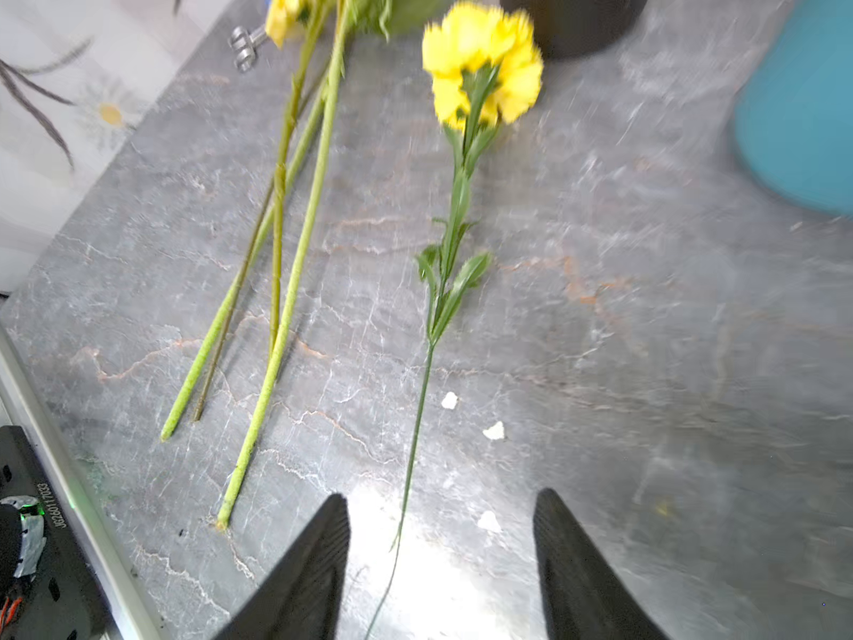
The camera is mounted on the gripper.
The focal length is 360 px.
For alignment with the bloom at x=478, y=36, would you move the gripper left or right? Right, that's it.
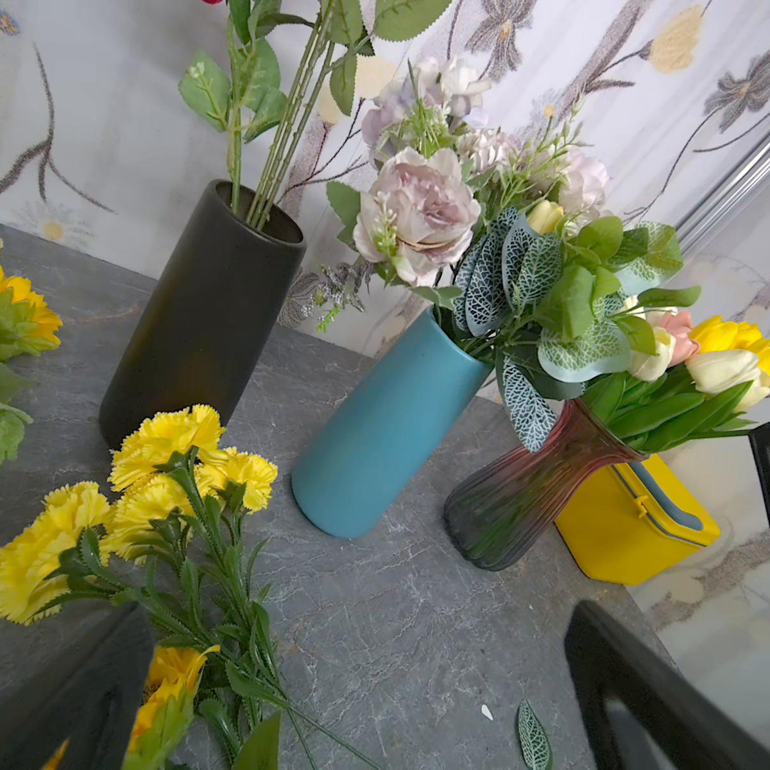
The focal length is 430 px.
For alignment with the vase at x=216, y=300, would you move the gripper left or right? Left, that's it.
